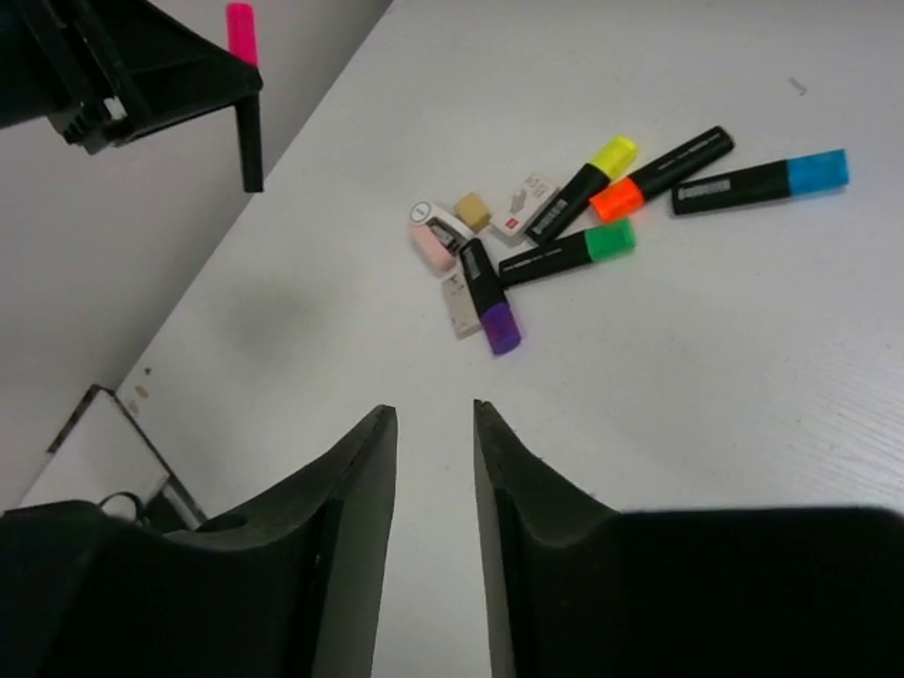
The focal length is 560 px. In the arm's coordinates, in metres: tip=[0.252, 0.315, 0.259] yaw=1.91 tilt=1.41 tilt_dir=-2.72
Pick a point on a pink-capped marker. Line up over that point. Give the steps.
Pink-capped marker: at (246, 41)
Spot straight below the gripper: (626, 549)
Gap right in the image ≈ -0.122 m
Gap up in the image ≈ 0.251 m
Image right, in the arm's axes = (cos(yaw), sin(yaw)) = (cos(1.91), sin(1.91)) = (-0.333, 0.943)
Image up, in the arm's axes = (-sin(yaw), cos(yaw)) = (-0.943, -0.333)
Move = gap right * image right + gap up * image up = -0.122 * (-0.333, 0.943) + 0.251 * (-0.943, -0.333) = (-0.196, -0.199) m
Goal = tip + move = (0.252, 0.315) + (-0.196, -0.199) = (0.056, 0.116) m
Distance to move = sqrt((-0.196)^2 + (-0.199)^2) = 0.279 m
Lined up to begin with (within 0.02 m)? 0.279 >= 0.02, so no
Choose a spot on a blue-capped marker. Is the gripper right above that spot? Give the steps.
Blue-capped marker: at (805, 175)
Spot straight below the gripper: (626, 549)
Gap right in the image ≈ 0.153 m
Gap up in the image ≈ 0.209 m
Image right, in the arm's axes = (cos(yaw), sin(yaw)) = (cos(1.91), sin(1.91)) = (-0.333, 0.943)
Image up, in the arm's axes = (-sin(yaw), cos(yaw)) = (-0.943, -0.333)
Move = gap right * image right + gap up * image up = 0.153 * (-0.333, 0.943) + 0.209 * (-0.943, -0.333) = (-0.248, 0.075) m
Goal = tip + move = (0.252, 0.315) + (-0.248, 0.075) = (0.004, 0.390) m
Distance to move = sqrt((-0.248)^2 + 0.075^2) = 0.259 m
Lined up (within 0.02 m)? 0.259 >= 0.02, so no
